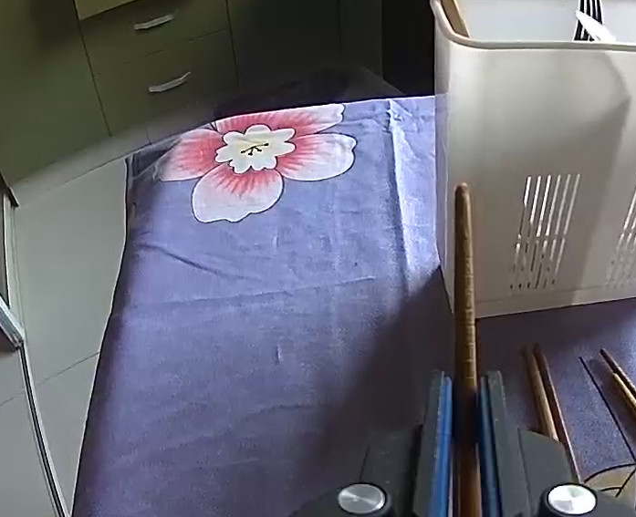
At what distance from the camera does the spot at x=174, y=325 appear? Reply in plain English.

317 mm, roughly.

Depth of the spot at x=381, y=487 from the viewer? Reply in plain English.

Maybe 86 mm.

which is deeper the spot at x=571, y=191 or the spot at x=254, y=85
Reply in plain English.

The spot at x=254, y=85, I'd say.

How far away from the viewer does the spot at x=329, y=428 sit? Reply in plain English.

It's roughly 257 mm from the lens.

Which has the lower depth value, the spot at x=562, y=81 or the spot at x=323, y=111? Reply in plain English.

The spot at x=562, y=81 is closer to the camera.

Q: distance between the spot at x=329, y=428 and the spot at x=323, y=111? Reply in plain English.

288 mm

